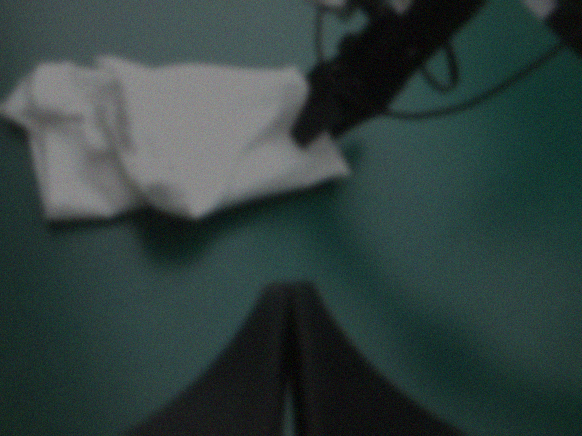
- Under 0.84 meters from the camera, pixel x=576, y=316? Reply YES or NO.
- YES
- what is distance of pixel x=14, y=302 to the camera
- 0.32 meters
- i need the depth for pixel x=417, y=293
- 0.41 meters
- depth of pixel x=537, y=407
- 0.38 meters
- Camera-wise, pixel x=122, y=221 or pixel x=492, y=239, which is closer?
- pixel x=122, y=221
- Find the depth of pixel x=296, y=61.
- 0.54 meters
